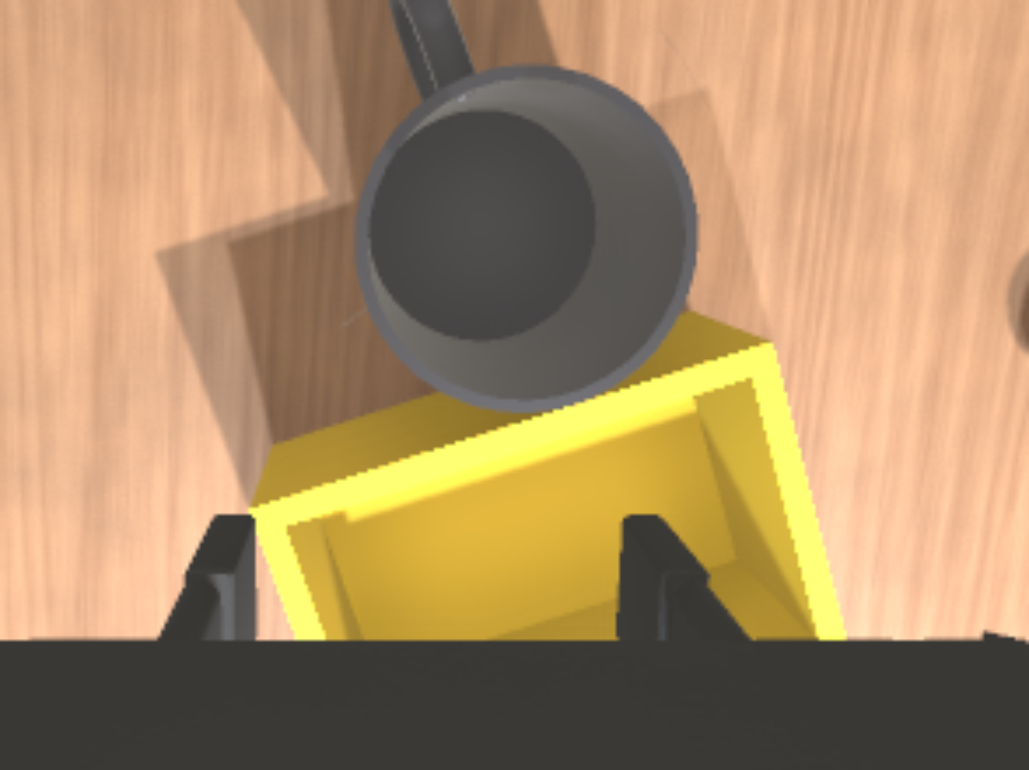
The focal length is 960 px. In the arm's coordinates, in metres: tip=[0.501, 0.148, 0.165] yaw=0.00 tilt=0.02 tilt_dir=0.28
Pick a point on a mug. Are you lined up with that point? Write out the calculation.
Mug: at (519, 222)
Going straight down, the gripper lands at: (404, 390)
Gap right in the picture ≈ 0.036 m
Gap up in the picture ≈ 0.055 m
Picture right, in the arm's axes = (cos(yaw), sin(yaw)) = (cos(0.00), sin(0.00)) = (1.000, 0.000)
Picture up, in the arm's axes = (-sin(yaw), cos(yaw)) = (0.000, 1.000)
Move = gap right × picture right + gap up × picture up = 0.036 × (1.000, 0.000) + 0.055 × (0.000, 1.000) = (0.036, 0.055) m
Target = tip + move = (0.501, 0.148) + (0.036, 0.055) = (0.537, 0.203) m
Distance to move = √(0.036² + 0.055²) = 0.066 m
Lined up (within 0.02 m)? 0.066 ≥ 0.02, so no
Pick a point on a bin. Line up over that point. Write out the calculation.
Bin: at (551, 505)
Going straight down, the gripper lands at: (404, 390)
Gap right in the picture ≈ 0.050 m
Gap up in the picture ≈ -0.038 m
Picture right, in the arm's axes = (cos(yaw), sin(yaw)) = (cos(0.00), sin(0.00)) = (1.000, 0.000)
Picture up, in the arm's axes = (-sin(yaw), cos(yaw)) = (0.000, 1.000)
Move = gap right × picture right + gap up × picture up = 0.050 × (1.000, 0.000) + (-0.038) × (0.000, 1.000) = (0.050, -0.038) m
Target = tip + move = (0.501, 0.148) + (0.050, -0.038) = (0.551, 0.110) m
Distance to move = √(0.050² + (-0.038)²) = 0.063 m
Lined up to begin with (within 0.02 m)? 0.063 ≥ 0.02, so no
